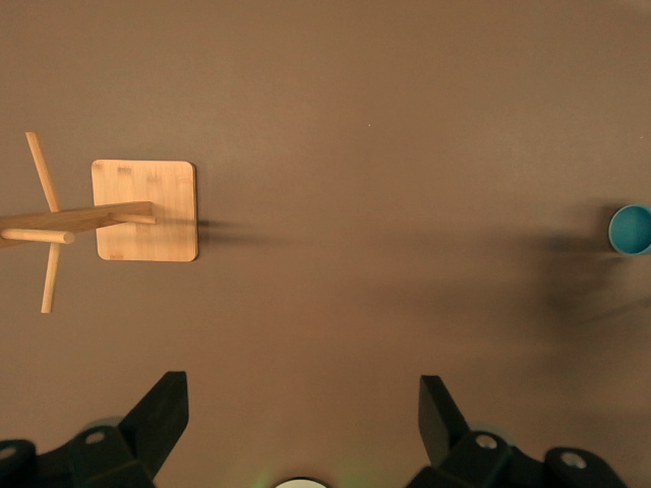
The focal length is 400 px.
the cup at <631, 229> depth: 628 mm
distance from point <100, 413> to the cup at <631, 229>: 950 mm
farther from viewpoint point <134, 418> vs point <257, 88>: point <257, 88>
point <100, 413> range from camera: 692 mm
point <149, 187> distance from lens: 620 mm
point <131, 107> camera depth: 608 mm
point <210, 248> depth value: 645 mm
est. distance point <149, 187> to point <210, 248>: 134 mm
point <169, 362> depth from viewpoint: 678 mm
